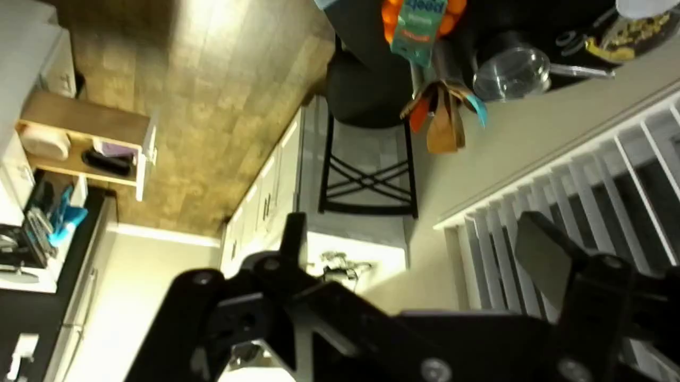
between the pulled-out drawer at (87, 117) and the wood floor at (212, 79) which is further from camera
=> The wood floor
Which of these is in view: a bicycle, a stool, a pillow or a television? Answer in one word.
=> Stool
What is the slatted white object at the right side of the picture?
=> It looks like a set of window blinds or shutters.
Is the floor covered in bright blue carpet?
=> No, the floor is brown and looks like wood.
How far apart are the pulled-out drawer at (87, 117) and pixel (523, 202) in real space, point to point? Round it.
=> 178 cm
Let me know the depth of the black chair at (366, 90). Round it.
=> 157 cm
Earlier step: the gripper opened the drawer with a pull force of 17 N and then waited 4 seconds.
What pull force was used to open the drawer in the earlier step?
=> The drawer was opened with a pull force of 17 N.
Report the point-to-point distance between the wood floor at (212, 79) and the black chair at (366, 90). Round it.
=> 90 cm
